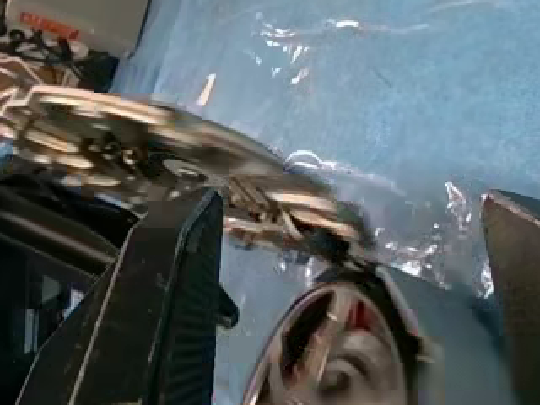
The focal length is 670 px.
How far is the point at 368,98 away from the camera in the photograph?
25.0cm

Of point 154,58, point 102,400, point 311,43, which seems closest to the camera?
point 102,400

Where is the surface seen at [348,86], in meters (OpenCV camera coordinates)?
(0.032, -0.047, 0.268)

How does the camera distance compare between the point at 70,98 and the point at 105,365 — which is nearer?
the point at 105,365

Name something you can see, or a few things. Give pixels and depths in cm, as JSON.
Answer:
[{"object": "lid", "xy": [167, 149], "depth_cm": 15.2}]

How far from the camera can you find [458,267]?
0.583 ft

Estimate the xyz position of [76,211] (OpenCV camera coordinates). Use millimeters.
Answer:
(-51, 3, 177)

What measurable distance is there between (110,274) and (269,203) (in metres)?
0.076

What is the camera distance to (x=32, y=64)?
116.0 centimetres

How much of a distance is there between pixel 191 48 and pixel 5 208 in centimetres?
41.2

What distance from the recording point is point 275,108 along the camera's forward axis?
33.8 cm

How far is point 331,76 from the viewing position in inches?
11.30

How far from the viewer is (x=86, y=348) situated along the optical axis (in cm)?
7.0

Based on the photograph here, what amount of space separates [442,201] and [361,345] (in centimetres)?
7.0

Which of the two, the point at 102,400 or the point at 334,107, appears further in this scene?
the point at 334,107

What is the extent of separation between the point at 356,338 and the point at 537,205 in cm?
5.5

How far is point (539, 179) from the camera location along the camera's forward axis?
0.160 meters

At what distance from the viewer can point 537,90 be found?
16.9cm
